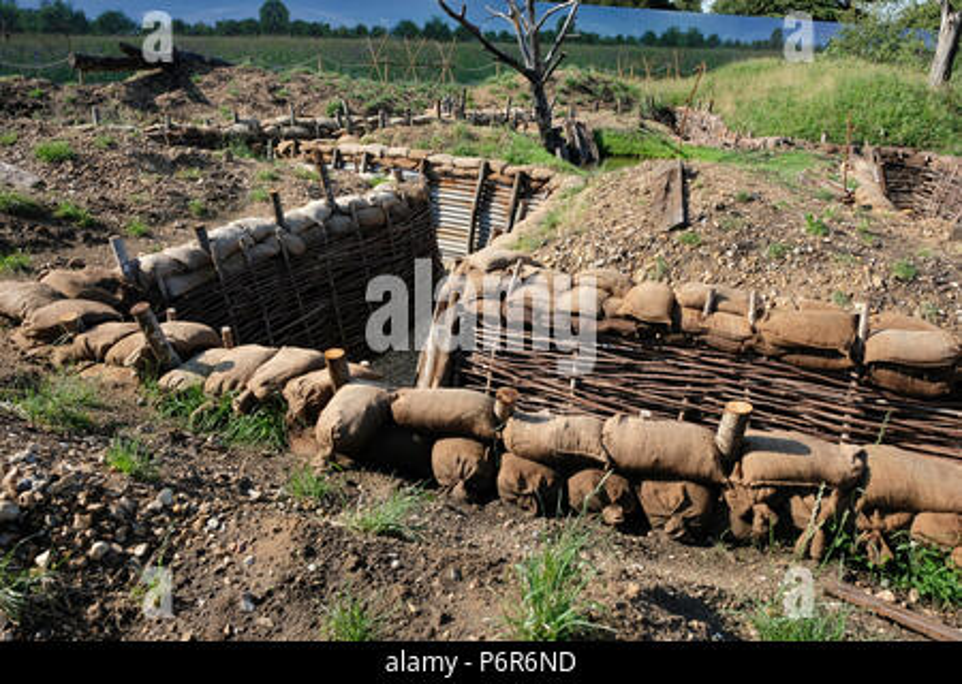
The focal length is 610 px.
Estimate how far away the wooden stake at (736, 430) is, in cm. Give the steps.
Edge pixels: (742, 400), (723, 457)
Real size ≈ 29.8 cm
Apparent size = sqrt((742 - 723)^2 + (457 - 400)^2) = 60 px
Distance = focal length * real size / apparent size = 610 * 29.8 / 60 = 303.0 cm
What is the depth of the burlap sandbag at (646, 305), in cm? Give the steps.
Edge pixels: (620, 302), (675, 302)
Real size ≈ 33.1 cm
Apparent size = 675 - 620 = 55 px
Distance = focal length * real size / apparent size = 610 * 33.1 / 55 = 367.1 cm
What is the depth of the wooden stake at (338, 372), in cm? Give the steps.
Edge pixels: (329, 348), (340, 389)
Real size ≈ 24.3 cm
Apparent size = sqrt((340 - 329)^2 + (389 - 348)^2) = 42 px
Distance = focal length * real size / apparent size = 610 * 24.3 / 42 = 352.9 cm
